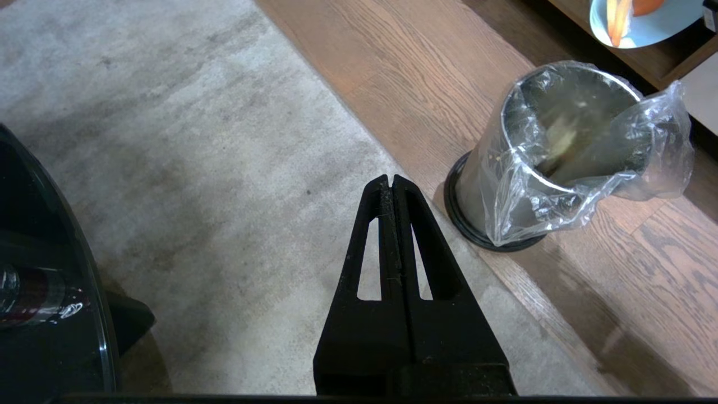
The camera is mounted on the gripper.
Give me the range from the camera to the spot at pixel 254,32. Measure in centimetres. Around 91.8 cm.
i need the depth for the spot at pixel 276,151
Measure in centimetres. Around 80.8 cm.
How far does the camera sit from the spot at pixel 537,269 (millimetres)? Around 721 mm.
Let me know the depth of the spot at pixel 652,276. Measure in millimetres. Around 710 mm.
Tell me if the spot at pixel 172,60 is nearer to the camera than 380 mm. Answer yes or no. No.
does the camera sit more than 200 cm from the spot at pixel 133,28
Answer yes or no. No.
